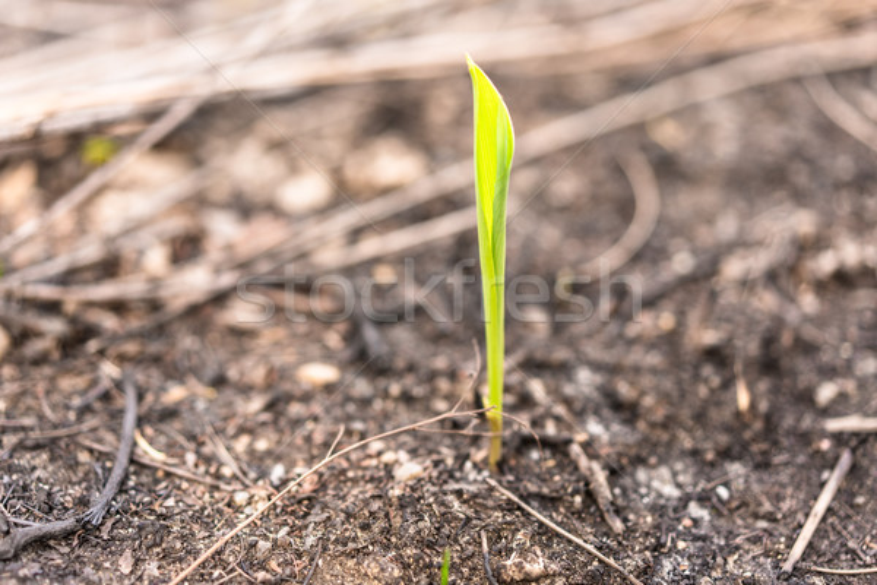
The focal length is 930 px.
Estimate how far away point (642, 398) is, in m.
0.26
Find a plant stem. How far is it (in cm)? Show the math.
Location: (494, 363)
Edges: (494, 471), (500, 259)
Size in pixels = √((500 - 494)² + (471 - 259)²) = 212 px
Actual size ≈ 4.9 cm
Depth = focal length × actual size / size in pixels = 930 × 4.9 / 212 = 21.5 cm
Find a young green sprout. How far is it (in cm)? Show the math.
Location: (493, 237)
Edges: (467, 56), (496, 468)
Size in pixels = √((496 - 467)² + (468 - 56)²) = 413 px
Actual size ≈ 8.7 cm
Depth = focal length × actual size / size in pixels = 930 × 8.7 / 413 = 19.6 cm
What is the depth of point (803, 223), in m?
0.31
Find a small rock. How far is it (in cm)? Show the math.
Location: (383, 165)
Edges: (344, 176), (423, 155)
Size in pixels = √((423 - 344)² + (176 - 155)²) = 82 px
Actual size ≈ 3.0 cm
Depth = focal length × actual size / size in pixels = 930 × 3.0 / 82 = 34.0 cm
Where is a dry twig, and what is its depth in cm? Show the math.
Location: (819, 509)
Edges: (785, 574), (849, 449)
Size in pixels = √((849 - 785)² + (574 - 449)²) = 140 px
Actual size ≈ 3.5 cm
Depth = focal length × actual size / size in pixels = 930 × 3.5 / 140 = 23.2 cm
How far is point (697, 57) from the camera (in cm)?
39.9
